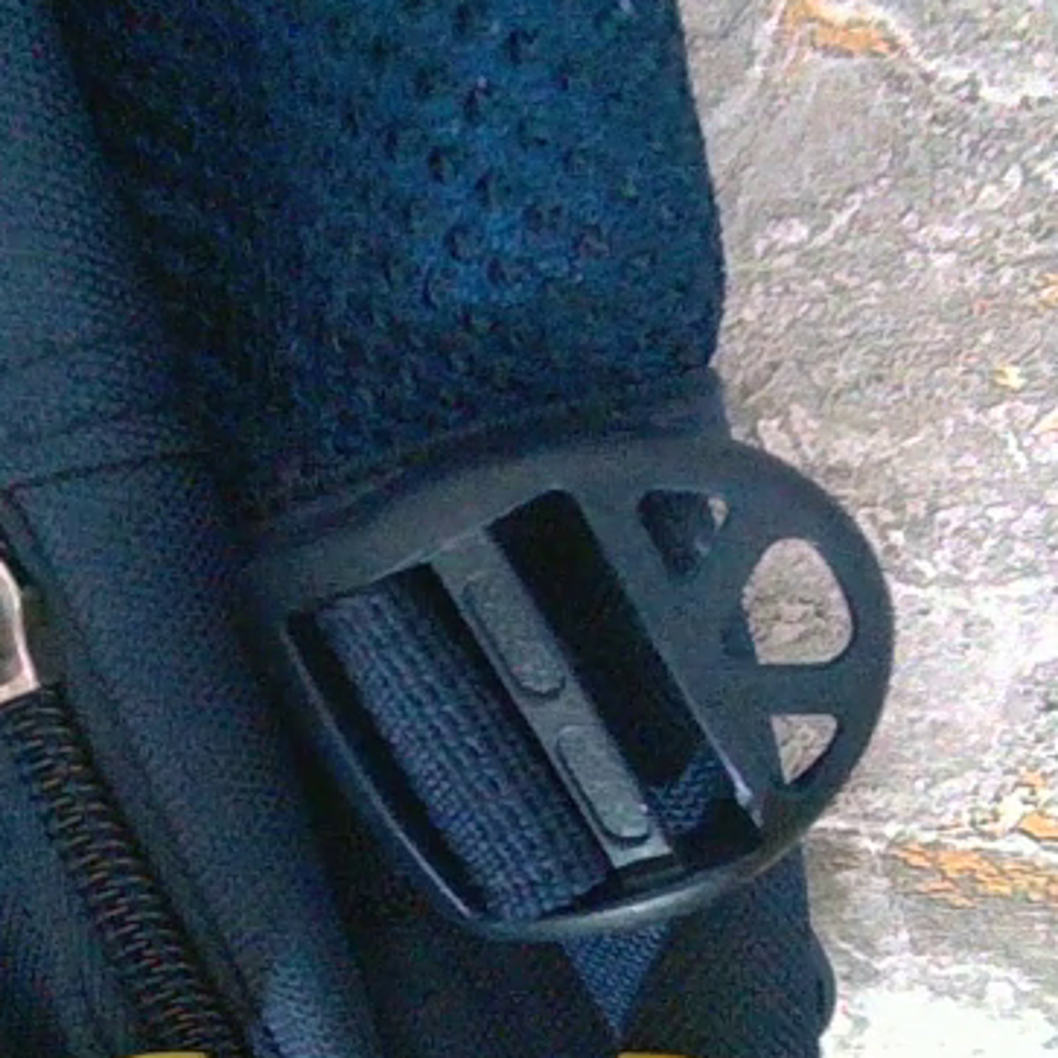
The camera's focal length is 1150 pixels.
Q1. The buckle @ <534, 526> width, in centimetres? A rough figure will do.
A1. 4 centimetres

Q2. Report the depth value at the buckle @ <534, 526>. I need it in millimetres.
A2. 75 millimetres

